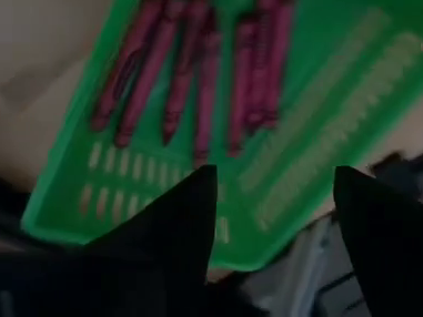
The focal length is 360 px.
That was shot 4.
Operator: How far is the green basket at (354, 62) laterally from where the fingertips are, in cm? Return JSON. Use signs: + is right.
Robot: {"right_cm": 4.0}
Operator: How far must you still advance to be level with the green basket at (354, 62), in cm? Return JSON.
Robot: {"estimate_cm": 6.7}
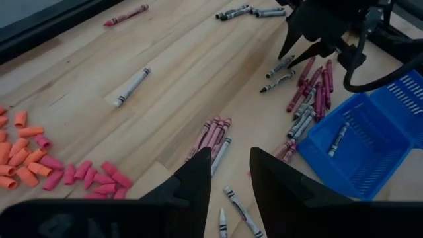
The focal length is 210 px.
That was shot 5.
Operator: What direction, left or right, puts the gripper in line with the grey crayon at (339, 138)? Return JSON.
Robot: {"estimate": "right"}
